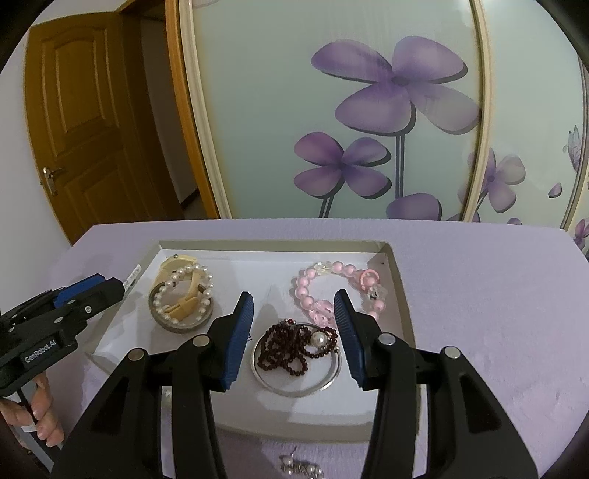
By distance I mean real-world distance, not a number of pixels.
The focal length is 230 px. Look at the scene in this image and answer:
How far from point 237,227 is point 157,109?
6.114 feet

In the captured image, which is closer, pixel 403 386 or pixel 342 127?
pixel 403 386

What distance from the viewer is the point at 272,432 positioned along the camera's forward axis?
116 millimetres

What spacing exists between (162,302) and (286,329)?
0.12 m

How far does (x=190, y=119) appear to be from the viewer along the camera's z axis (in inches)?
21.24

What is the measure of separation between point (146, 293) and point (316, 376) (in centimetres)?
21.9

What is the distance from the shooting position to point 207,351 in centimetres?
7.0

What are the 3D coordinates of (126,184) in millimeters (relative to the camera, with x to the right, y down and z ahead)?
(-1139, -373, 1207)

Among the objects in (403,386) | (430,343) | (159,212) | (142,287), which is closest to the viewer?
(403,386)

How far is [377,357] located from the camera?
69 mm

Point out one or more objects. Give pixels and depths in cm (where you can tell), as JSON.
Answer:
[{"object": "pink bead bracelet", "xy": [306, 295]}, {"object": "wooden door", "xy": [81, 122]}, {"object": "pearl bracelet", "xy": [177, 275]}, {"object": "shallow white tray", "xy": [396, 291], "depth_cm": 18.8}, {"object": "clear ring", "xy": [333, 376]}, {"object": "grey round bangle", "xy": [173, 326]}]

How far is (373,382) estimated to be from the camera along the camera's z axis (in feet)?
0.21

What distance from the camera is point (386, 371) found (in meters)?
0.06

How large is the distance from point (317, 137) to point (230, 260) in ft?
1.44

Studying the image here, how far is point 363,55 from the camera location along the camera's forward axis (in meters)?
0.40

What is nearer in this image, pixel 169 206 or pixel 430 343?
pixel 430 343

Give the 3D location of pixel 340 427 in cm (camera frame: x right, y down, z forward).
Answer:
(3.2, 13.0, 11.4)

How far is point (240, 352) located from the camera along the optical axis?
0.277ft
